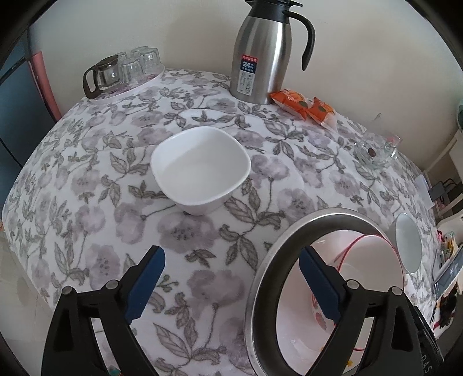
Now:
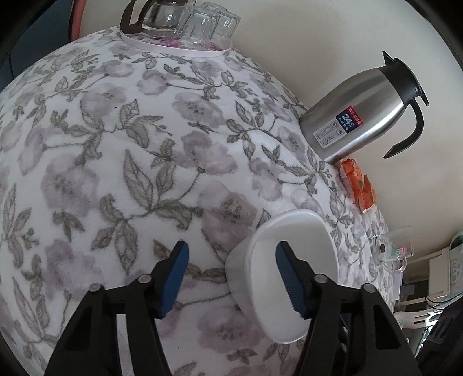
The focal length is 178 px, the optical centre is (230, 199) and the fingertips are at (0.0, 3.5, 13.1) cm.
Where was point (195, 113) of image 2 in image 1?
[144, 121]
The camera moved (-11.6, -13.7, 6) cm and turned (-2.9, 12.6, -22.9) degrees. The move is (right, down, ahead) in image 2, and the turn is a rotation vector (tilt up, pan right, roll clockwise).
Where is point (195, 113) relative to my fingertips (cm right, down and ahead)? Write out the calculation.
In image 1: (144, 121)
Lens distortion: too large to triangulate
Depth by eye ≈ 20.7 cm
Right of the camera ≈ -4.6 cm
Down from the camera ≈ -11.0 cm
Offset = (right, down, depth) − fingertips = (-4.6, -11.0, 20.7) − (0.0, 3.5, 13.1) = (-4.6, -14.5, 7.6) cm
Between the fingers? no
